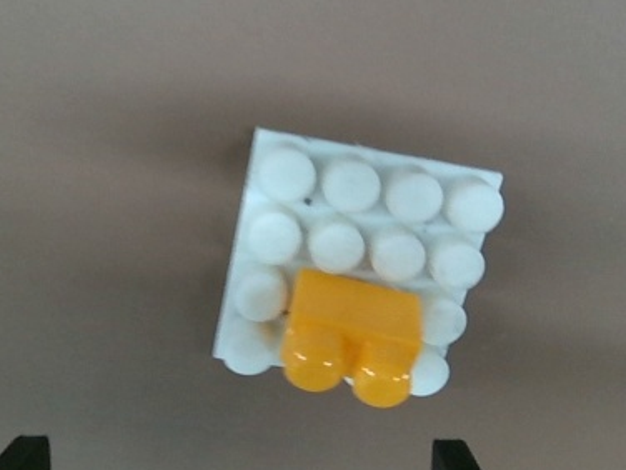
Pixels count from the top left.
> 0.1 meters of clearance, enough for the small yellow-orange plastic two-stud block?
Yep
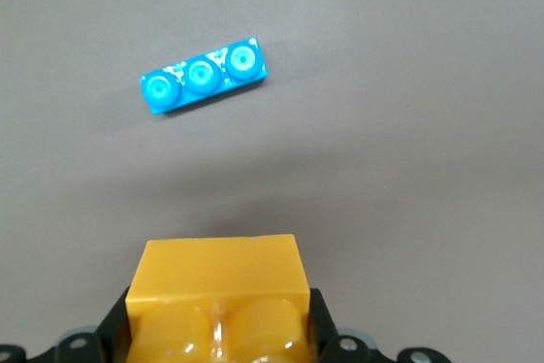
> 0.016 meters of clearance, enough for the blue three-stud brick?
Nope
